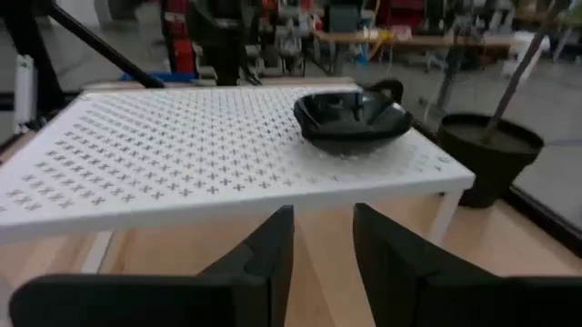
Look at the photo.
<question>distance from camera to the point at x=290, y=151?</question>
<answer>About 0.226 m</answer>
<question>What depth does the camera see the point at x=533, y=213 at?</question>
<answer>About 0.377 m</answer>
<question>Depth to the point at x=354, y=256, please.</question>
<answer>About 0.319 m</answer>
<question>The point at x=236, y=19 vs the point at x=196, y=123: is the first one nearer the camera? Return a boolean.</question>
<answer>False</answer>
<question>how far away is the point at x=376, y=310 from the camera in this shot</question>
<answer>About 0.083 m</answer>
